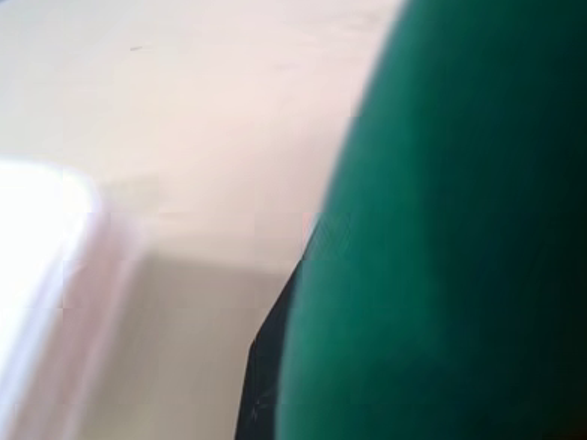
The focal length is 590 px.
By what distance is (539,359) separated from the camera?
0.07m

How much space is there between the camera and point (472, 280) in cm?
7.6

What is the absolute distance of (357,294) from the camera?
8.3cm

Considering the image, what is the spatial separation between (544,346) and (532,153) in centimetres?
2.6

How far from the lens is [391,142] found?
69 mm

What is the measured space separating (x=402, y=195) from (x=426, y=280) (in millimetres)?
15

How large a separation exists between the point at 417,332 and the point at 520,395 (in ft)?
0.05

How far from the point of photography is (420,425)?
0.07 m

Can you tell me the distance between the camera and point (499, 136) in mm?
81

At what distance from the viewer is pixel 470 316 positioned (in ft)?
0.25

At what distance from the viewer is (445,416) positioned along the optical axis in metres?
0.07

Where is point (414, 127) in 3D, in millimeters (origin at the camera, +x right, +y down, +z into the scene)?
(14, -10, 66)

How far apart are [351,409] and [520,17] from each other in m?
0.06

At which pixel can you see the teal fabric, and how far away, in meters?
(544, 202), 0.077 meters

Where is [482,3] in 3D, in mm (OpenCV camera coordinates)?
(23, -27, 69)
